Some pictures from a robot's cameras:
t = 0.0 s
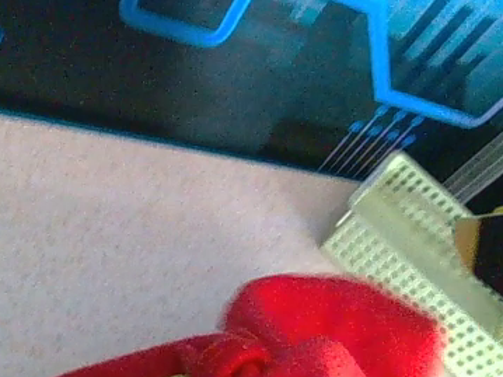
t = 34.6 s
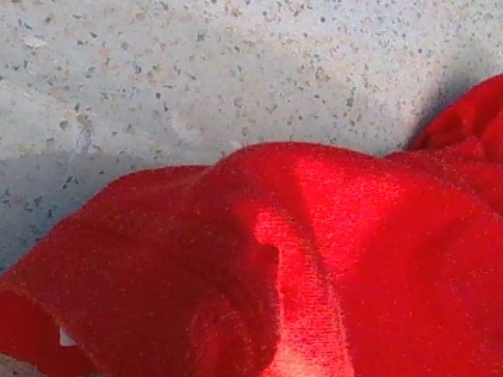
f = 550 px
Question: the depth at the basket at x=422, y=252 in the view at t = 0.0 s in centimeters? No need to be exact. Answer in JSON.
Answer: {"answer_cm": 84}

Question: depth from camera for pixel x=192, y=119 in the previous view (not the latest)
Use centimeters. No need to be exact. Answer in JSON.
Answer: {"answer_cm": 71}

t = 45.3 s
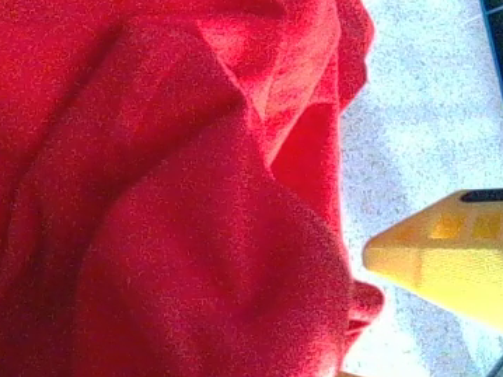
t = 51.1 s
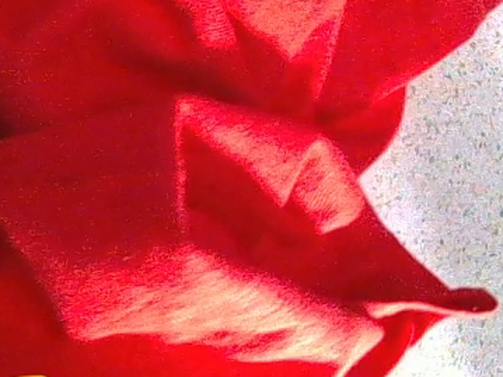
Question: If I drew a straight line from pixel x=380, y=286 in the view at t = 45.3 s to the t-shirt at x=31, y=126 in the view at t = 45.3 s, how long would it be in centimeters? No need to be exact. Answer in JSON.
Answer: {"answer_cm": 27}

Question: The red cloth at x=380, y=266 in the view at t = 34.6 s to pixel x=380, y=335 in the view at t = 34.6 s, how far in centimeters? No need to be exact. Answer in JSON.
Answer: {"answer_cm": 2}

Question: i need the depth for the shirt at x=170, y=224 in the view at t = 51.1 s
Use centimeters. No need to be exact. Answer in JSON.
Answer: {"answer_cm": 10}

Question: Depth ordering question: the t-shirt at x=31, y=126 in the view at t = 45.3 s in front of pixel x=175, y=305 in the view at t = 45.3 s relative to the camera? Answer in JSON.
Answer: {"answer": false}

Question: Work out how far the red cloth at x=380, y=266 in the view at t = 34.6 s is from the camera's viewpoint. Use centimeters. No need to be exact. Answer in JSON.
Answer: {"answer_cm": 19}

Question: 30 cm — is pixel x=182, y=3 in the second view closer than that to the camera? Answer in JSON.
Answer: {"answer": true}

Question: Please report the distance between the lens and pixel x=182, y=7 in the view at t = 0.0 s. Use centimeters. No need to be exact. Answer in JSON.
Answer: {"answer_cm": 58}

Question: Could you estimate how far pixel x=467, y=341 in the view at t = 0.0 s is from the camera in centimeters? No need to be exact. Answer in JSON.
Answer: {"answer_cm": 67}

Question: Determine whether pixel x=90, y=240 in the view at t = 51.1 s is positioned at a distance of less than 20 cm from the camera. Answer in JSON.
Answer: {"answer": true}

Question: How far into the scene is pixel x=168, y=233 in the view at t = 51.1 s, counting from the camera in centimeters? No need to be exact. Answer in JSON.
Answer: {"answer_cm": 10}

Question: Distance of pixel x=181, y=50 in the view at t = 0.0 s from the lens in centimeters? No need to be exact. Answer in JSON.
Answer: {"answer_cm": 62}

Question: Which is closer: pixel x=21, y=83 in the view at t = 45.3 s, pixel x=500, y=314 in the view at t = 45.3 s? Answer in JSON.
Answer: {"answer": "pixel x=21, y=83 in the view at t = 45.3 s"}

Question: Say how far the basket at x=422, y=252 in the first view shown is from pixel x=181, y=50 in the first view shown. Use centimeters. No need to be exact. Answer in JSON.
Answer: {"answer_cm": 48}

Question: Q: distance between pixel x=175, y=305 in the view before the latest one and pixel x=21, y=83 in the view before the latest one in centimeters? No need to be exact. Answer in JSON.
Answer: {"answer_cm": 7}

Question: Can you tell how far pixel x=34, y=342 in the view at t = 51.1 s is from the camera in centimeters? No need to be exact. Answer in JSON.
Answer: {"answer_cm": 11}

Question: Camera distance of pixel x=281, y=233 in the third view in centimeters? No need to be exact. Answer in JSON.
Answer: {"answer_cm": 10}

